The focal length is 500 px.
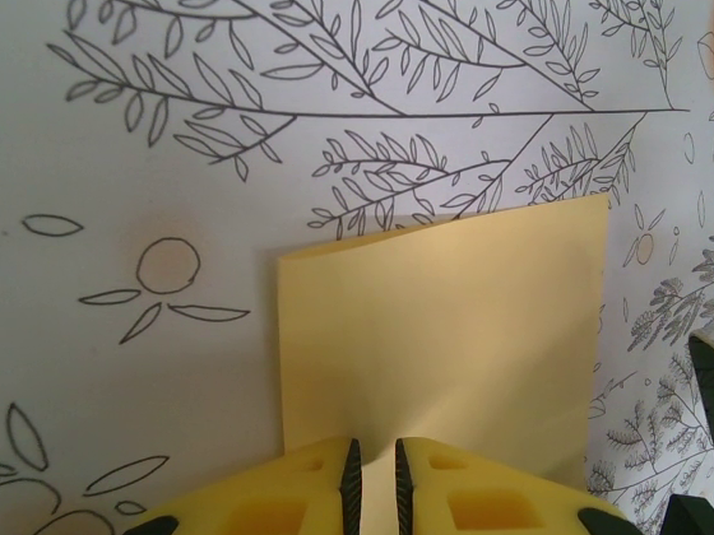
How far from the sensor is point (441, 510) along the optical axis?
0.063 m

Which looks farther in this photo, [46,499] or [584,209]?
[584,209]

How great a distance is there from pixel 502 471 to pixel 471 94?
6.6cm

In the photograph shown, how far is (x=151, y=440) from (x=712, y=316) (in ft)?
0.642

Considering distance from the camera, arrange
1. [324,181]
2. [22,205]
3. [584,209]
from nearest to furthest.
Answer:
[22,205], [324,181], [584,209]

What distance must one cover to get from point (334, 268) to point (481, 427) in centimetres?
5.9

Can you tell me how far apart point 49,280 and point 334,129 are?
45 mm

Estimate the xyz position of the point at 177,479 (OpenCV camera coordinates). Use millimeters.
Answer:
(-27, 33, 76)

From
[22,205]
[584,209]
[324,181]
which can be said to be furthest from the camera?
[584,209]

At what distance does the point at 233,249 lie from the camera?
0.074 m

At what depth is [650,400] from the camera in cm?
16.5

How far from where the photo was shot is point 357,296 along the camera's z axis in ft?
0.286

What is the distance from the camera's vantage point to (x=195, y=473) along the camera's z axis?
0.253ft

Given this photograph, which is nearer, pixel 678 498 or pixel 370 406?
pixel 370 406

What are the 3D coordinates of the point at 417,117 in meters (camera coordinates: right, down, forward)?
(0.011, -0.026, 0.088)

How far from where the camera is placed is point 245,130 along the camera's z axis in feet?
0.234

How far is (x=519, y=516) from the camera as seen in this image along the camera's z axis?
68 millimetres

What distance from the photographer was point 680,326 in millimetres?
166

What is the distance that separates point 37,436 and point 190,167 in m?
0.040

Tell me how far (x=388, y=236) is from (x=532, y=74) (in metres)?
0.048

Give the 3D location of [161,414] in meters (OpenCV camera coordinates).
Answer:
(-0.029, 0.021, 0.072)

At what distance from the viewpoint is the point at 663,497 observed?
19.0 cm
